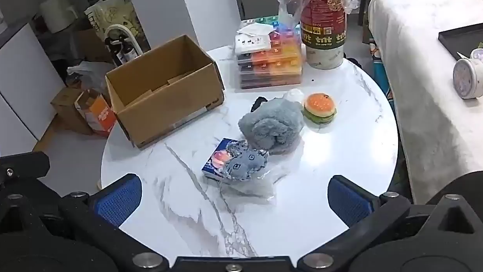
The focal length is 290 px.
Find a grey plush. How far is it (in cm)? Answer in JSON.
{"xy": [274, 126], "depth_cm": 42.4}
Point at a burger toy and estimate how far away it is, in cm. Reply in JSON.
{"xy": [319, 108], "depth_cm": 48.0}
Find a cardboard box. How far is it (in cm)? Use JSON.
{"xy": [178, 96], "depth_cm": 51.4}
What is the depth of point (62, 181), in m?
1.470
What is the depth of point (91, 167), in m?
1.492
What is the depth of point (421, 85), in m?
0.879
